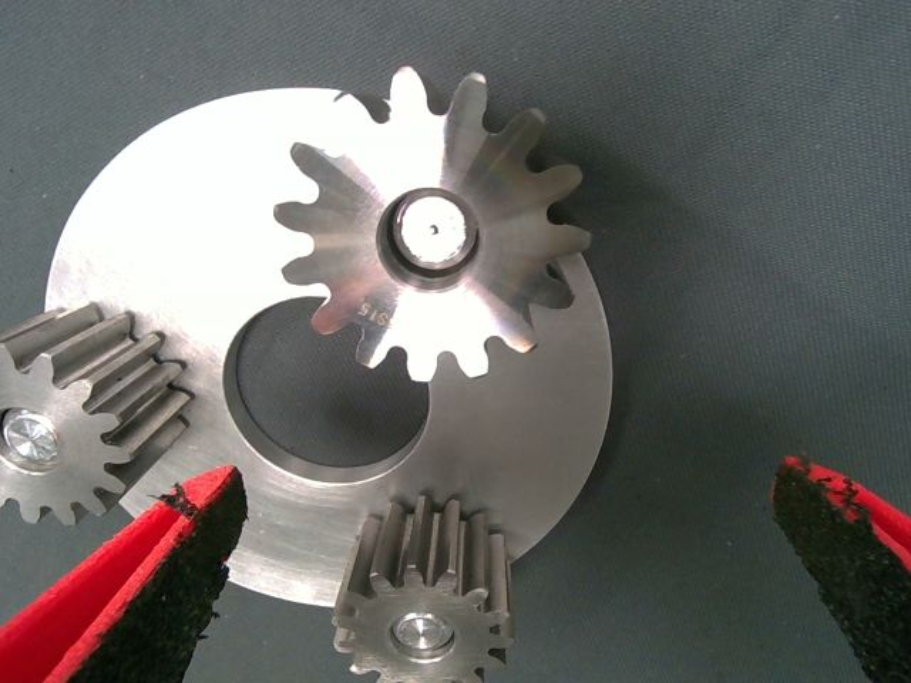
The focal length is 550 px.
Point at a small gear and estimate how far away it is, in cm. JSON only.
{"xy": [422, 608], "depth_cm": 12.0}
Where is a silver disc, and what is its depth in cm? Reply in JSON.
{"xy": [172, 241], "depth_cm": 12.1}
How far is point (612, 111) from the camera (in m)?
0.113
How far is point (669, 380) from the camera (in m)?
0.135
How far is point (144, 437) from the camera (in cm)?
11.7
